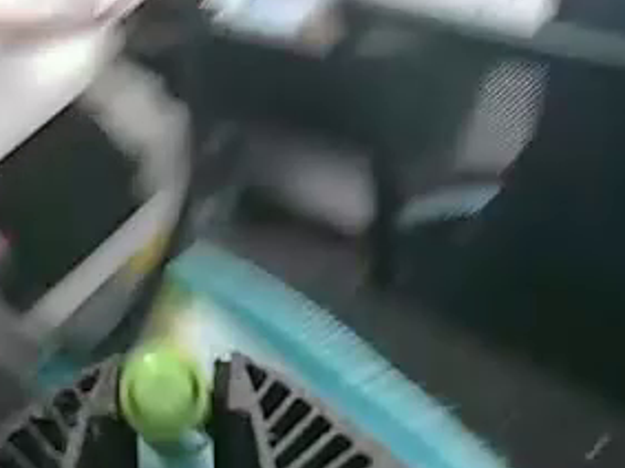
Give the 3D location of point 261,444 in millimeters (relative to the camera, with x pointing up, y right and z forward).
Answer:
(-24, -6, 113)

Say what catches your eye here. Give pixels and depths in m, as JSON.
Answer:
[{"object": "green-tipped pen", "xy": [160, 389], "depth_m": 0.122}]

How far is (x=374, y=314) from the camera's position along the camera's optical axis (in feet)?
1.938

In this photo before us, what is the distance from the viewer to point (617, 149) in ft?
2.351

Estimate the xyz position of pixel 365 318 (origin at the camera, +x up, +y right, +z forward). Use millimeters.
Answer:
(-49, 30, 586)

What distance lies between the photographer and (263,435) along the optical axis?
0.374 ft

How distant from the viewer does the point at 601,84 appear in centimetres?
71.4

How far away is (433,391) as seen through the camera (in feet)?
1.676

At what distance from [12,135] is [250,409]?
0.251 ft

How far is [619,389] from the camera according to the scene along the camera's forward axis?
0.756 metres

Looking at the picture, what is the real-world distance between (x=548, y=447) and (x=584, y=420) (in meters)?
0.036

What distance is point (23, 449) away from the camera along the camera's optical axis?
0.356 ft

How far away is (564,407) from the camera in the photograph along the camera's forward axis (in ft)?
1.677
